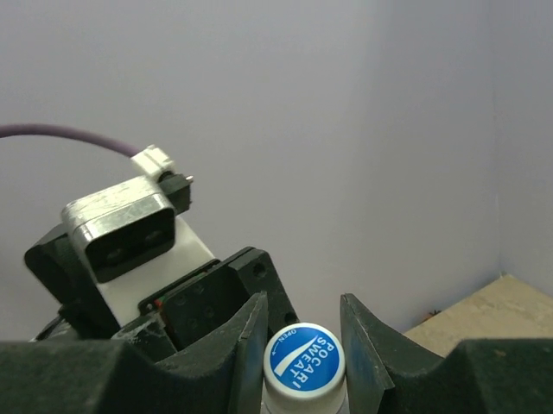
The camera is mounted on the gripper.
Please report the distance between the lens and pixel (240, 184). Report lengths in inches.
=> Approximately 25.0 in.
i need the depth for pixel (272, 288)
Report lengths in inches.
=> Maybe 8.3 in.
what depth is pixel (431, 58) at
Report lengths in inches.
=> 26.3 in or so.
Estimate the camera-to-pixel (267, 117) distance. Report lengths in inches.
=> Depth: 24.3 in.
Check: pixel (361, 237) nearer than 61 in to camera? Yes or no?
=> yes
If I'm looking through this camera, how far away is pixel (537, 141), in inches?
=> It's about 26.5 in away.
